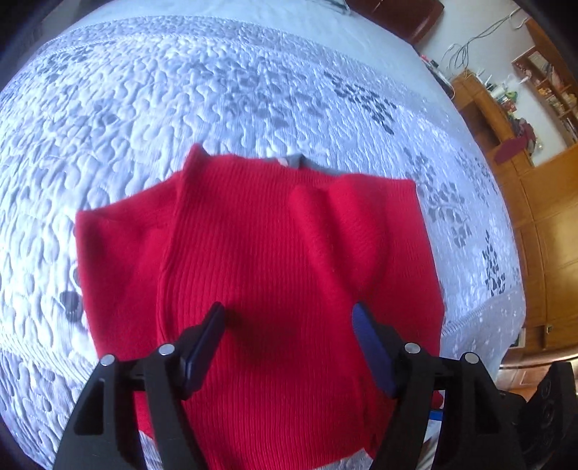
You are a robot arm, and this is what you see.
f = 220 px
Point to a white quilted bedspread, then give the depth in inches. (Use absent if it's out of view.) -> (180, 90), 8 inches
